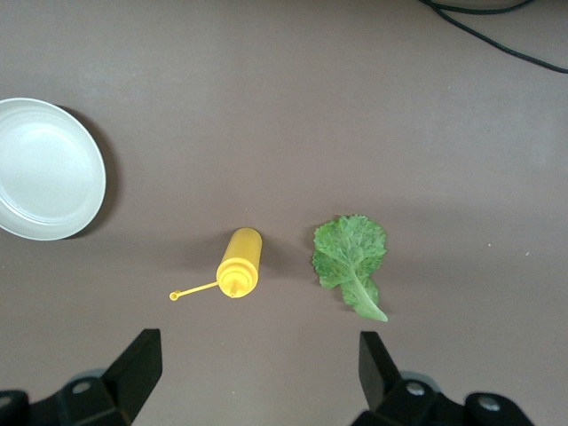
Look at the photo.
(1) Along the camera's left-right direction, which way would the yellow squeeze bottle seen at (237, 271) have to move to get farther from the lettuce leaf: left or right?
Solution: left
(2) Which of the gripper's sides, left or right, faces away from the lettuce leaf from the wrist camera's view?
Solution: left
